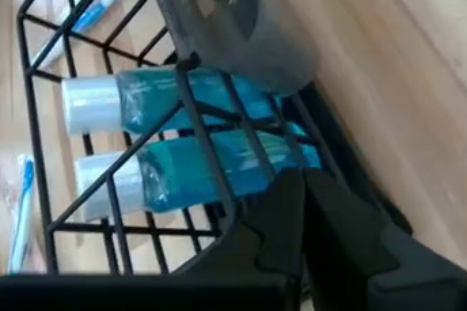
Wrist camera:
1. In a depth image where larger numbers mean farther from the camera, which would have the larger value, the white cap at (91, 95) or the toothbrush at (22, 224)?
the toothbrush
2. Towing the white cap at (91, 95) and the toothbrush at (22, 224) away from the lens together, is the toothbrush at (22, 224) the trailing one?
no
